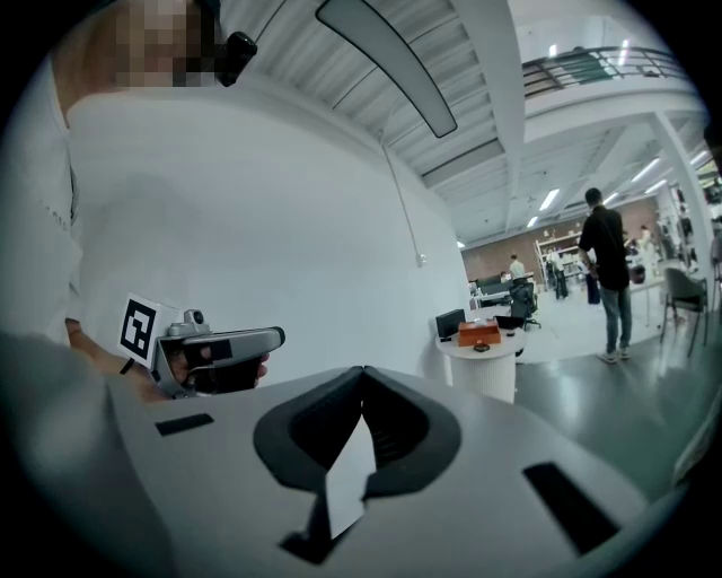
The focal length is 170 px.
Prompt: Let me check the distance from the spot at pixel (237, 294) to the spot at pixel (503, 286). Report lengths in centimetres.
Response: 498.1 centimetres

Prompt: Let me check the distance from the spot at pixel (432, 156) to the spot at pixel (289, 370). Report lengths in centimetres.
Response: 239.0 centimetres

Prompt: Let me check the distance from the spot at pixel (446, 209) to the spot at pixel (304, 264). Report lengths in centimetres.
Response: 302.0 centimetres

